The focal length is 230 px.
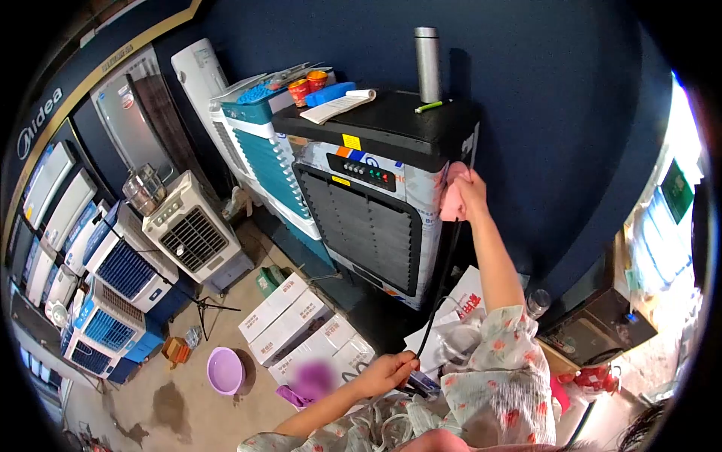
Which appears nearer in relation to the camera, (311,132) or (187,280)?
(311,132)

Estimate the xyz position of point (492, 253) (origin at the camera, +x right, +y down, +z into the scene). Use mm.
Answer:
(241, 32, 366)

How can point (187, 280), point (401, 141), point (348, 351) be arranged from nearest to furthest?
point (401, 141) < point (348, 351) < point (187, 280)

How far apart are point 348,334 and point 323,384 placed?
205mm

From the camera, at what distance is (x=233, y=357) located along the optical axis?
1.257 meters

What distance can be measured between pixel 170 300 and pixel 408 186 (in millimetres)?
2134

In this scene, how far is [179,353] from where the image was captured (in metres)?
1.374

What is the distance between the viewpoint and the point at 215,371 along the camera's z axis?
1.262m

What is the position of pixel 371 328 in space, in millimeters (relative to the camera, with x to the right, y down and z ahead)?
(84, 569, 1356)

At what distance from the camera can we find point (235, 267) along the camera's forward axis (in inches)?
67.92

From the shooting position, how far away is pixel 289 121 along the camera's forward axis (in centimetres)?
62.8

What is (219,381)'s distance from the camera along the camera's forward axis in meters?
1.212

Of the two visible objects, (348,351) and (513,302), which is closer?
(513,302)

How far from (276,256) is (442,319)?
1545 mm

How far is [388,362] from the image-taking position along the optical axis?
330mm

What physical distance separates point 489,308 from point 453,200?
0.806 ft

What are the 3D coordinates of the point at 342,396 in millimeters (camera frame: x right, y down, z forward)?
(-24, 261, 312)

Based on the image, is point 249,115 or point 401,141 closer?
point 401,141

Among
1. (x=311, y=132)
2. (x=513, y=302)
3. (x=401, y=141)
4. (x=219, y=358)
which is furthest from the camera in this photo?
(x=219, y=358)

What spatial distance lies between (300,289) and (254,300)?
0.985 m

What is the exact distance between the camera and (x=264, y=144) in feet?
2.906

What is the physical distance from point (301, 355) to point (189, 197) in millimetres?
1177

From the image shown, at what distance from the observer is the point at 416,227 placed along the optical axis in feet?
1.980
